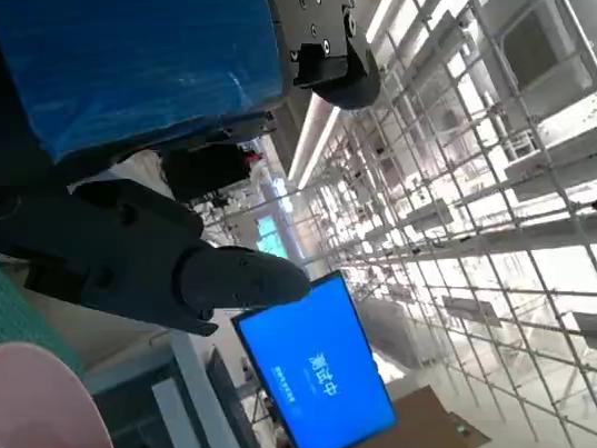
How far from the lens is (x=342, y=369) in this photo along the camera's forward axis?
112.5cm

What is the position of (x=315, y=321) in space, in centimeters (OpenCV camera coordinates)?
(4.1, 24.5, 109.5)

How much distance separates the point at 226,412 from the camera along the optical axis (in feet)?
3.357

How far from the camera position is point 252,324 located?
1.069 meters

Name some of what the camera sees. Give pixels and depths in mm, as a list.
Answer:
- blue screen (324,377): 1119 mm

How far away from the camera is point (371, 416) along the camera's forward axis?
3.795 feet

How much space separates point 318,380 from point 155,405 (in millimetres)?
405

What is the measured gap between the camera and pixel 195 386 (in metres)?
0.978

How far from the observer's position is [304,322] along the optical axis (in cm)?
109.0

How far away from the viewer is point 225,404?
104.8cm

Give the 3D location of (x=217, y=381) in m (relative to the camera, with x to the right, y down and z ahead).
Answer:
(-0.198, 0.384, 1.056)

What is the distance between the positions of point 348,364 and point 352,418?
15.4cm

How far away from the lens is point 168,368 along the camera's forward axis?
3.343 ft
